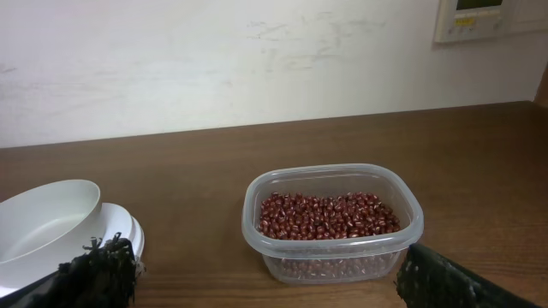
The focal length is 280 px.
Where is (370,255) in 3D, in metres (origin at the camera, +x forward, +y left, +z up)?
(0.214, -0.076, -0.079)

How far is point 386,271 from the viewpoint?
0.25 m

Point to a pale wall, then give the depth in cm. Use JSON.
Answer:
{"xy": [214, 59], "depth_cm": 56.0}

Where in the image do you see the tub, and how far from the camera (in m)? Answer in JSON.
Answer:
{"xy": [332, 224], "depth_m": 0.265}

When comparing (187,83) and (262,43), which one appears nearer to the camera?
(262,43)

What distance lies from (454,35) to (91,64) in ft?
2.38

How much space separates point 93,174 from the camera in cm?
50.4

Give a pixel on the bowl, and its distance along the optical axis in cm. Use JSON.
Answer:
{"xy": [47, 224], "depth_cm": 31.9}

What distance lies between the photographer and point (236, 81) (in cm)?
58.1

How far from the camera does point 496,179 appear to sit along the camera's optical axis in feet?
1.25

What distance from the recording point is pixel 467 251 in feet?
0.93

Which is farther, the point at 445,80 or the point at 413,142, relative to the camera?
the point at 445,80

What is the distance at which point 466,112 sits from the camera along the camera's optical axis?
0.58 meters

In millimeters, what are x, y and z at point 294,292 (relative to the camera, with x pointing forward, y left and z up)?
(264, -22, -132)

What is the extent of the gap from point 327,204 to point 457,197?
19.2 centimetres

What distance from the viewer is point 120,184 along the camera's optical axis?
46.2cm

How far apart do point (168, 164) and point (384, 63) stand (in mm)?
469

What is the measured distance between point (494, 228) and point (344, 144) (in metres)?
0.25

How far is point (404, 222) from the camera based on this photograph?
0.25m
